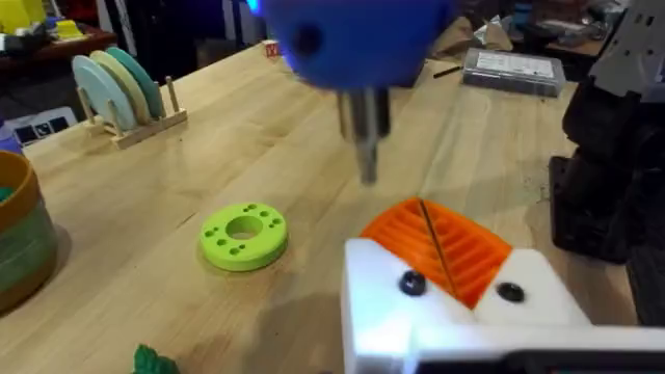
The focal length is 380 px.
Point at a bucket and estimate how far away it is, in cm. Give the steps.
Pixel: (28, 239)
Endpoints: (28, 161), (28, 296)
Size in the image = 296 - 161 = 135 px
True size ≈ 12.0 cm
Depth = focal length * true size / size in the image = 380 * 12.0 / 135 = 33.8 cm
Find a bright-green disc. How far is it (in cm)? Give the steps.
Pixel: (243, 232)
Endpoints: (200, 236), (286, 236)
Size in the image = 286 - 200 = 86 px
True size ≈ 8.6 cm
Depth = focal length * true size / size in the image = 380 * 8.6 / 86 = 38.0 cm
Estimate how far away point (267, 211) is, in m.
0.413
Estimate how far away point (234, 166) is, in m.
0.523
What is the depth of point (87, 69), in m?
0.509
